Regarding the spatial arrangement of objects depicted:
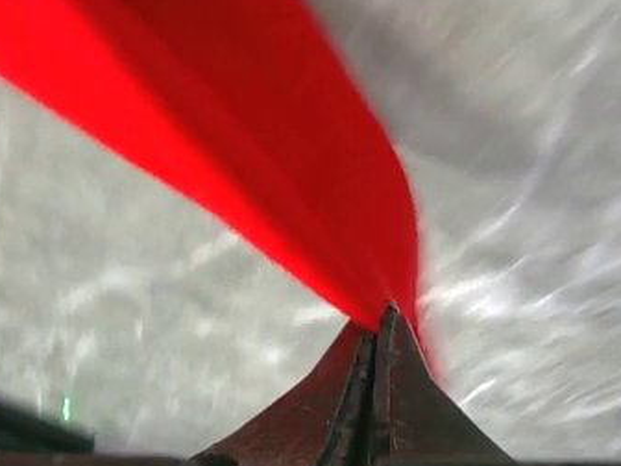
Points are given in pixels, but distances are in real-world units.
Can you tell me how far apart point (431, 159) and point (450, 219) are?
0.03 meters

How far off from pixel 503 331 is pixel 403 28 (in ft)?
0.43

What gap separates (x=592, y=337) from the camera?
275mm

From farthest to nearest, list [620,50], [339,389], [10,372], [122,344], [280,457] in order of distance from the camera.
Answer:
[10,372] → [122,344] → [620,50] → [339,389] → [280,457]

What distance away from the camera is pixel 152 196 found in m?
0.27

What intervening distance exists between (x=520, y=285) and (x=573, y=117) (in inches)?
2.87

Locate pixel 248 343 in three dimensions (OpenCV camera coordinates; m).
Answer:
(-0.025, 0.047, 0.314)

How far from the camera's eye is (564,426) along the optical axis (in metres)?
0.31

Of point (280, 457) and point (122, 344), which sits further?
point (122, 344)

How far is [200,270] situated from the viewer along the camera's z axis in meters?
0.29

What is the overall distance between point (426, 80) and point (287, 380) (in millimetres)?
159

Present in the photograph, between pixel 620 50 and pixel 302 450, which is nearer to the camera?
pixel 302 450

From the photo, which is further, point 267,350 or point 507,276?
point 267,350

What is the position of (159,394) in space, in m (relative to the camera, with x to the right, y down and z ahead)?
(-0.069, 0.075, 0.349)

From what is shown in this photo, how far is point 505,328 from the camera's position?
0.28 metres

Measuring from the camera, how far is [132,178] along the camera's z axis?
0.885 feet

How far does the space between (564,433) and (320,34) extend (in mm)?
209

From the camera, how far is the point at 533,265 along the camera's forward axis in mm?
259

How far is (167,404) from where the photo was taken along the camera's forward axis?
352mm

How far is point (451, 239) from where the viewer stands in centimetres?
25.9

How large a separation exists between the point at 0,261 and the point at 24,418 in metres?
0.11

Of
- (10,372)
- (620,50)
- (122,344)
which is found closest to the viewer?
(620,50)

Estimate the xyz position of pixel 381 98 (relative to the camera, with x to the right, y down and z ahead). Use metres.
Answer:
(0.023, -0.042, 0.229)
